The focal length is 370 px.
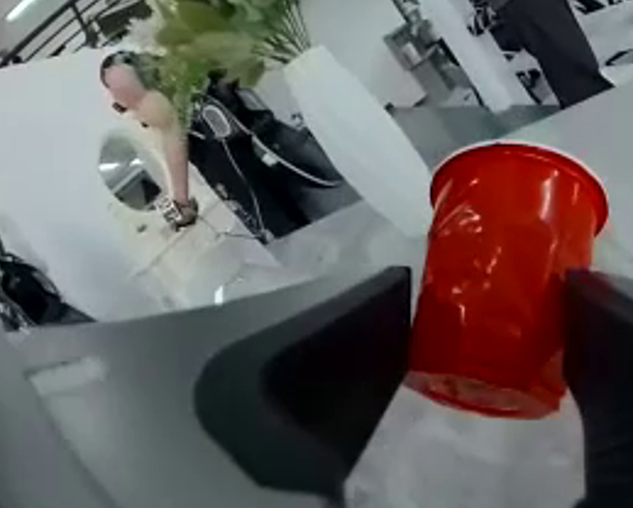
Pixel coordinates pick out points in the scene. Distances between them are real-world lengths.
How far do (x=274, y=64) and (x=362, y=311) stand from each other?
0.29 meters

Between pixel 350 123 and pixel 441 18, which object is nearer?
pixel 350 123

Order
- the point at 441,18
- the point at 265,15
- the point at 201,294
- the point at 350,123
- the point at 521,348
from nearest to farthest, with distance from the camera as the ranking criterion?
the point at 521,348 → the point at 265,15 → the point at 350,123 → the point at 441,18 → the point at 201,294

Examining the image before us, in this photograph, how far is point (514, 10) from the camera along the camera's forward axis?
2.866ft

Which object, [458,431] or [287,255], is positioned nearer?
[458,431]

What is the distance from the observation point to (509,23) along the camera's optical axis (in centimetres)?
93.2

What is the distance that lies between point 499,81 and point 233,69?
239.2 centimetres

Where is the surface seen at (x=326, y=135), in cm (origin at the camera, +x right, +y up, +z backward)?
(0.5, 10.6, -34.5)

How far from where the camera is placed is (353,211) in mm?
621

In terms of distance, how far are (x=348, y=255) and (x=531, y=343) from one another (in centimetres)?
40.4

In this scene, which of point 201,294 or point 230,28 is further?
point 201,294

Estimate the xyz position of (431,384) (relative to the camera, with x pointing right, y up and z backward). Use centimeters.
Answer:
(3.2, -4.2, -12.0)

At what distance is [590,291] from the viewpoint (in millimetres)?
75

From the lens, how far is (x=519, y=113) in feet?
7.04

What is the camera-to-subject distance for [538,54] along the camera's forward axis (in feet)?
3.06

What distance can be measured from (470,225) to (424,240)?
0.27 metres

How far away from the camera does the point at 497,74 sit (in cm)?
208.3

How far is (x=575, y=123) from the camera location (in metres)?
0.29

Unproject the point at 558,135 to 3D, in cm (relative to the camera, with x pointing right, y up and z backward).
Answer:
(23.7, 10.6, -30.6)

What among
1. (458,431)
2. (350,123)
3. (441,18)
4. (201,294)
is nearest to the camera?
(458,431)

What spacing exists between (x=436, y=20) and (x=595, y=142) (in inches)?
95.24

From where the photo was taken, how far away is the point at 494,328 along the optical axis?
3.91 inches

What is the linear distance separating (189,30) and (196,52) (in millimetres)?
27
